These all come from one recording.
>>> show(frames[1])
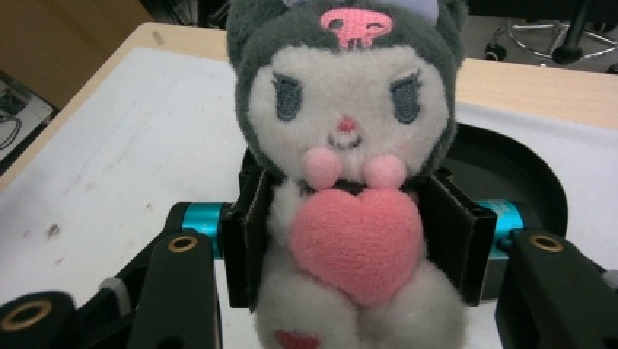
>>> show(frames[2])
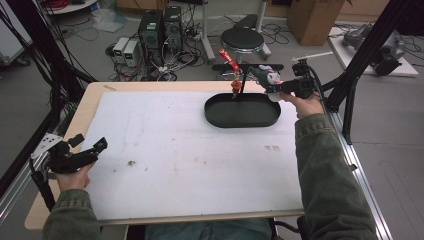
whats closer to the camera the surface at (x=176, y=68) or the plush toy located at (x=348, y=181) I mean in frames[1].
The plush toy located at (x=348, y=181).

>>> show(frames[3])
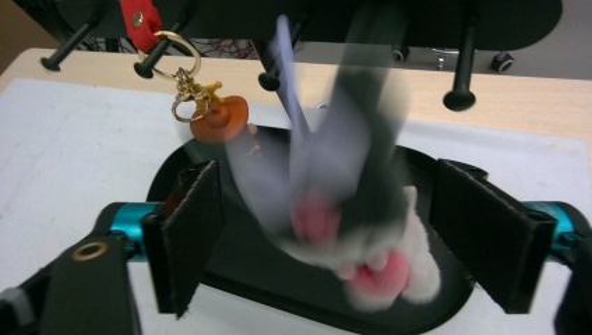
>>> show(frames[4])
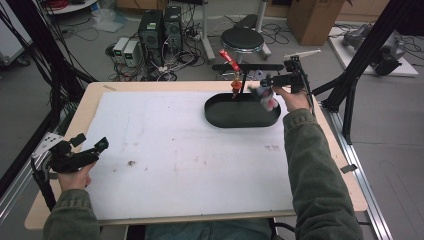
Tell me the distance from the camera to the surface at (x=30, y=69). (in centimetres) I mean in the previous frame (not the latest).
56 centimeters.

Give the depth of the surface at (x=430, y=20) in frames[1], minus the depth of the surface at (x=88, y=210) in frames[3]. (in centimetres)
-27 centimeters.

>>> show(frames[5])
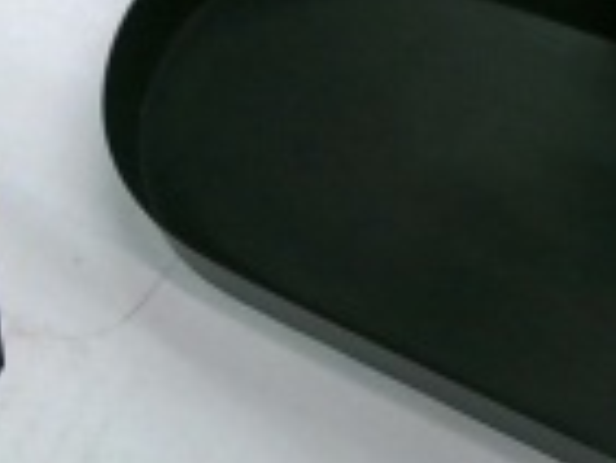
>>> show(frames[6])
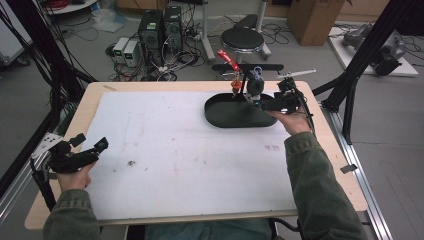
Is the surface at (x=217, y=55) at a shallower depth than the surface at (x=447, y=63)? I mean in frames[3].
Nope.

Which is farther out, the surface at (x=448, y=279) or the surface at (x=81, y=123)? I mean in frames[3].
The surface at (x=81, y=123).

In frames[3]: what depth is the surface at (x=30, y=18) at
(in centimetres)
153 centimeters.

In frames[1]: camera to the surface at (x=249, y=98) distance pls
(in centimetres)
8 centimeters.

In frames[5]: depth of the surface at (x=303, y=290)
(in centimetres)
28 centimeters.

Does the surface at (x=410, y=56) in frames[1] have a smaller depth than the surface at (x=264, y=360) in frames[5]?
Yep.

